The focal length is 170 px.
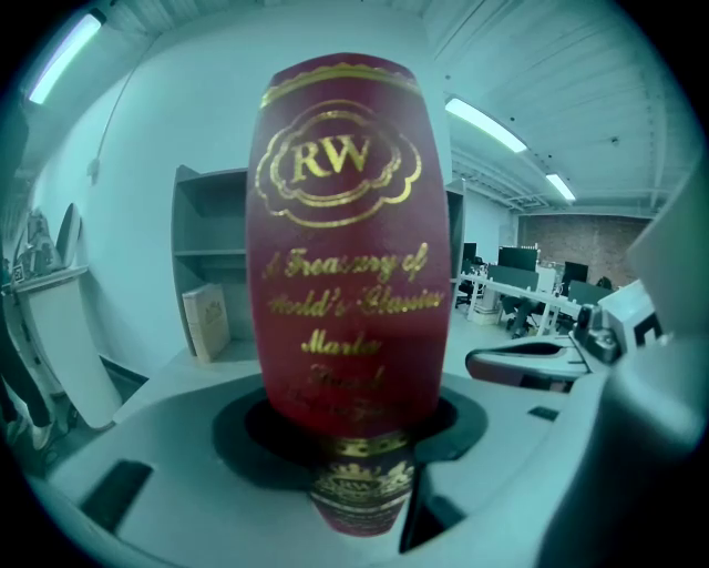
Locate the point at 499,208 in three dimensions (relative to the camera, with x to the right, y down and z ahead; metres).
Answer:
(4.090, -2.169, 3.603)

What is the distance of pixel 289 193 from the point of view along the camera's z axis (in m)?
0.050

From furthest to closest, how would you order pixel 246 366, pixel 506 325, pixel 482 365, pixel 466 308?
pixel 466 308 > pixel 506 325 > pixel 246 366 > pixel 482 365

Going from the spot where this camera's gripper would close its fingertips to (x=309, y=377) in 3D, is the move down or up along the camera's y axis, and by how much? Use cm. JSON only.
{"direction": "up", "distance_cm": 2.0}

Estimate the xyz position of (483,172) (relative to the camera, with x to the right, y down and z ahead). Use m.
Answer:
(2.719, -2.363, 2.600)

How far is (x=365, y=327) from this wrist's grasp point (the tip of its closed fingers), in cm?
7.1

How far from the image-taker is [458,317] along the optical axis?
2.665m

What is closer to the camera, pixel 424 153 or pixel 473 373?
pixel 424 153

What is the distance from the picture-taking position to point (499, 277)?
207.3cm

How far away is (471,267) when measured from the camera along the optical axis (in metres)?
2.614

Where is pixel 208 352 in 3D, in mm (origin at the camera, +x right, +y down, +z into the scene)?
(-448, 209, 398)

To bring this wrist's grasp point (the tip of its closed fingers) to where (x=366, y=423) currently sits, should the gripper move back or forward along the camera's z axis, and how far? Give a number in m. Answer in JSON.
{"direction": "back", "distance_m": 0.056}

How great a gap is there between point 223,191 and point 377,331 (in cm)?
66.4

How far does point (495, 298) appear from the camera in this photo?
233.8cm

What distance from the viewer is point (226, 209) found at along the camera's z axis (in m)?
0.449

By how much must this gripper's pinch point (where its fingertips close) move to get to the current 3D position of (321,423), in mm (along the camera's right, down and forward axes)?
(-21, 2, -56)

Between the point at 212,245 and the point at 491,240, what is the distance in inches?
212.93

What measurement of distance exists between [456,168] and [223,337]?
425.1cm

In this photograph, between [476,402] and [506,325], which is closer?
[476,402]

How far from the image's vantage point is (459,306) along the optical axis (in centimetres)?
322.2

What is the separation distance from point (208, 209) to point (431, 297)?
2.283 feet

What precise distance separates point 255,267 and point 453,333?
2575 mm

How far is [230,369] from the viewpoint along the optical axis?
15.50 inches

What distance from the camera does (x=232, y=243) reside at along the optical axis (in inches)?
18.83

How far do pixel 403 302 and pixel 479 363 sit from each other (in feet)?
0.452

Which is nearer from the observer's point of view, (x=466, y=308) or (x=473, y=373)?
(x=473, y=373)

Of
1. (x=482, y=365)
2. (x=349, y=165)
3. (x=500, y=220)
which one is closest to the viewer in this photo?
(x=349, y=165)
